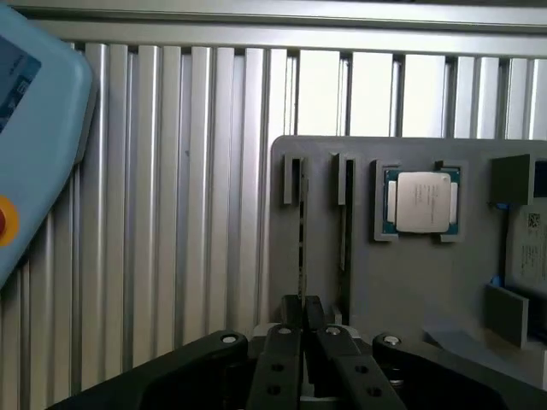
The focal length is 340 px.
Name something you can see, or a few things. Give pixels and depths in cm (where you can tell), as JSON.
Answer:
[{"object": "grey holder plate", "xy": [402, 282], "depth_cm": 24.8}, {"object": "square silver processor chip", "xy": [420, 202], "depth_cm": 23.2}, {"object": "pale blue pendant", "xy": [35, 129], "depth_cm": 21.7}, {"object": "ram", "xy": [300, 244]}]

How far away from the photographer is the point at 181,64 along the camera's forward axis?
0.255m

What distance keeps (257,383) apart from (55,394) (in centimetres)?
26.6

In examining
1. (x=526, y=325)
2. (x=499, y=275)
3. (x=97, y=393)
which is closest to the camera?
(x=97, y=393)

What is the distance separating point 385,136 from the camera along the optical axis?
0.252 meters

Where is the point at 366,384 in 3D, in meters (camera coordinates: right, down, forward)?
(0.021, 0.040, 0.075)

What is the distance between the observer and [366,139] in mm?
246

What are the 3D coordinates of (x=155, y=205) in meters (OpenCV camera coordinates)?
(-0.090, -0.003, 0.257)

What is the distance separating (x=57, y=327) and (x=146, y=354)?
7.2 centimetres

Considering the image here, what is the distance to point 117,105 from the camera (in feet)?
0.833

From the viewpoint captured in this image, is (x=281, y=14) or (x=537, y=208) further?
(x=281, y=14)

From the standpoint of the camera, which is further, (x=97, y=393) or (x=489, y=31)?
(x=489, y=31)

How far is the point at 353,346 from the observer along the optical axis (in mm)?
98

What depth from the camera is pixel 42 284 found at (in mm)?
256

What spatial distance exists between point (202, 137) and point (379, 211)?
0.140 metres

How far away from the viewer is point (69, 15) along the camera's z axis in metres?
0.254

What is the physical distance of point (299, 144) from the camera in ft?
0.809

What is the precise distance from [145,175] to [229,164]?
0.064m
